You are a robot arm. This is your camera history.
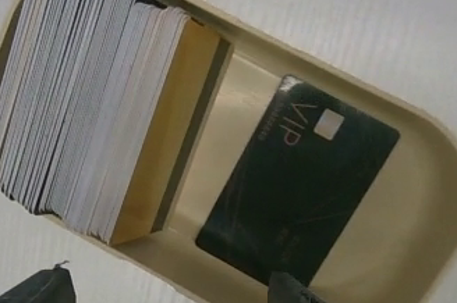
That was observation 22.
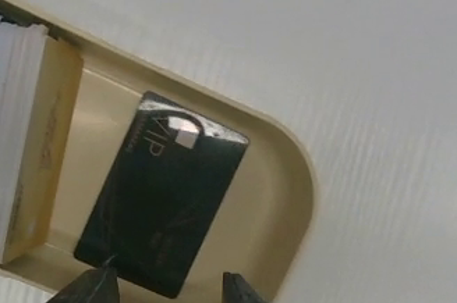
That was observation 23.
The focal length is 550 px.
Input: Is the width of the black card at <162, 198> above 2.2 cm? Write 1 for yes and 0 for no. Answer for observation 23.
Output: 1
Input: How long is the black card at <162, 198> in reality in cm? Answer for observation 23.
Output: Approx. 8.6 cm.
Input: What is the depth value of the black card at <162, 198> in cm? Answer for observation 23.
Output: Approx. 25.8 cm.
